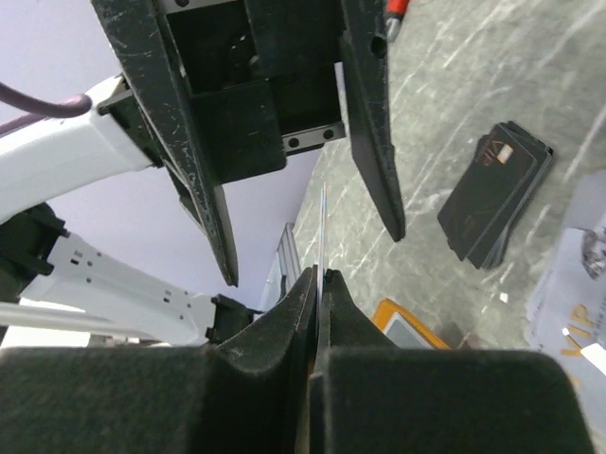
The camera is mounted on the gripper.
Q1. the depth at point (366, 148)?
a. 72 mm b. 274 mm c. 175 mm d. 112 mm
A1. c

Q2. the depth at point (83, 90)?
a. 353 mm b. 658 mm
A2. b

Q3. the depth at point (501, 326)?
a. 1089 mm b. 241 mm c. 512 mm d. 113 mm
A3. b

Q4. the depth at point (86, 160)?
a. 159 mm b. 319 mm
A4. b

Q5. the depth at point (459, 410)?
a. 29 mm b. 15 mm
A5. a

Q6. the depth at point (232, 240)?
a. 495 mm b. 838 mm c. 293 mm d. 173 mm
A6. d

